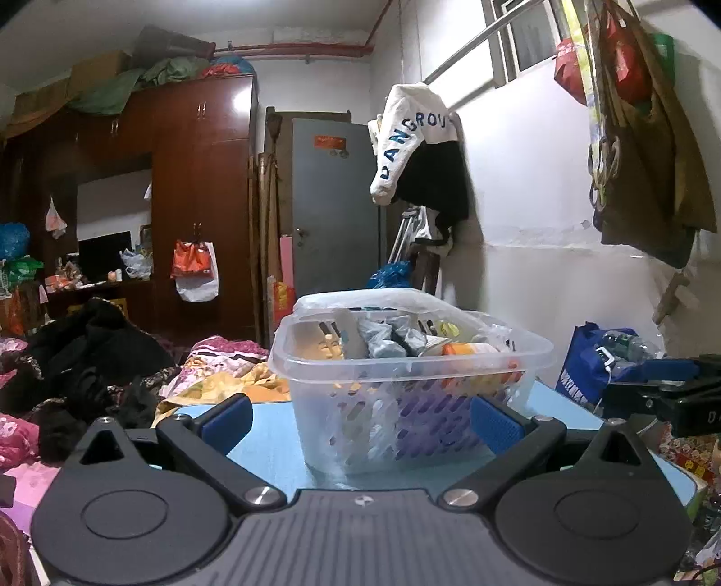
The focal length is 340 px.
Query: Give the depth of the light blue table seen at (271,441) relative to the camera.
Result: 0.36 m
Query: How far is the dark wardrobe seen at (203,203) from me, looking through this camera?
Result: 2.17 m
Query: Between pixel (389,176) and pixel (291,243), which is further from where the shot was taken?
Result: Pixel (291,243)
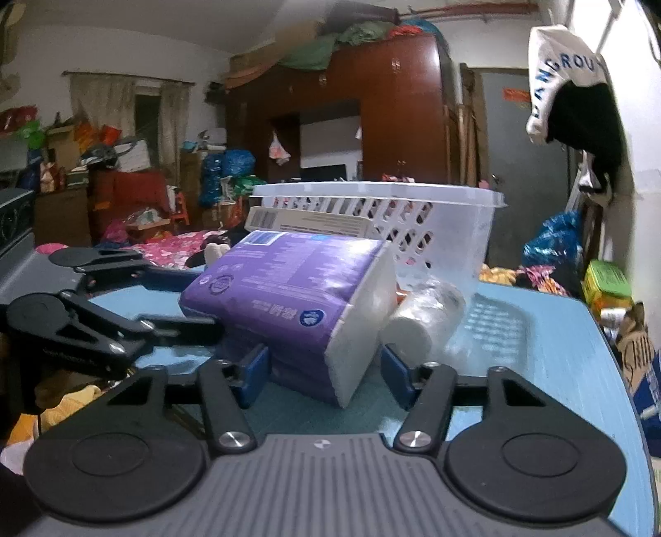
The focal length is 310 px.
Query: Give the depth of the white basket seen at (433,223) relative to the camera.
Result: 0.25 m
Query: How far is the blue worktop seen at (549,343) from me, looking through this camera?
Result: 0.23 m
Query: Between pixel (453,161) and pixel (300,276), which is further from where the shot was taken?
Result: Pixel (453,161)
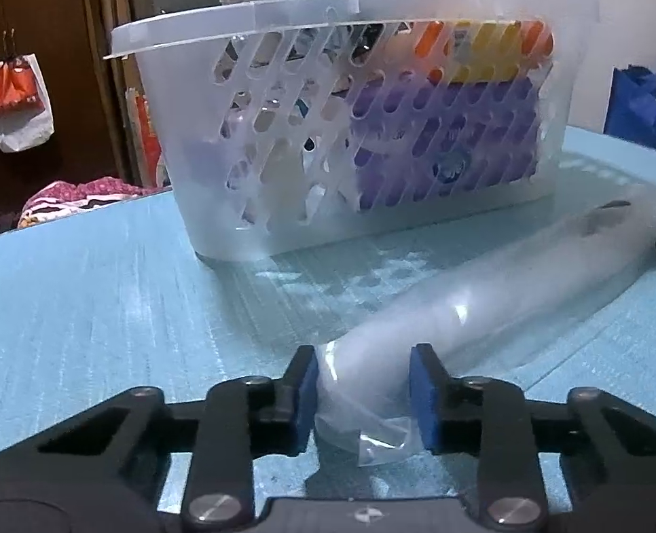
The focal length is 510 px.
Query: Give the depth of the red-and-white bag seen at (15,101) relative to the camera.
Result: 1.90 m
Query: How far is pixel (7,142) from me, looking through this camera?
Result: 1.97 m
